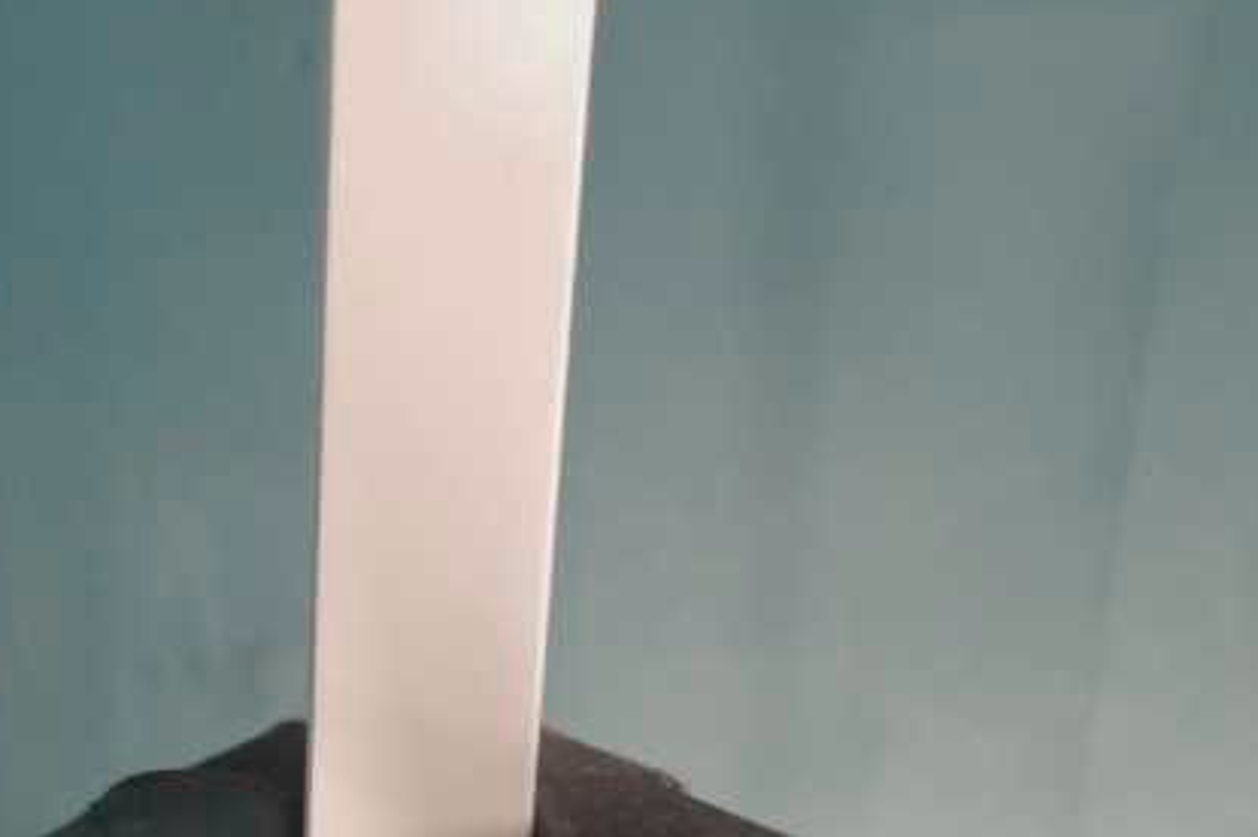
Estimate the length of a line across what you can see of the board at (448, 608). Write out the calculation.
Physical span: about 1.5 cm
Edge pixels: (315, 605), (549, 612)
Span in pixels = sqrt((549 - 315)^2 + (612 - 605)^2) = 234 px
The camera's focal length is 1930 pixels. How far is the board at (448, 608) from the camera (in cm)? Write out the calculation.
Distance = focal length * physical span / span in pixels = 1930 * 1.5 / 234 = 12.4 cm
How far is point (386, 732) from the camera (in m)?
0.125
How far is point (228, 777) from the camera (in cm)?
12.7
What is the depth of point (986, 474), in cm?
46.2
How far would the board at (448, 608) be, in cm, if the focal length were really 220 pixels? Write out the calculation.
Distance = focal length * physical span / span in pixels = 220 * 1.5 / 234 = 1.4 cm
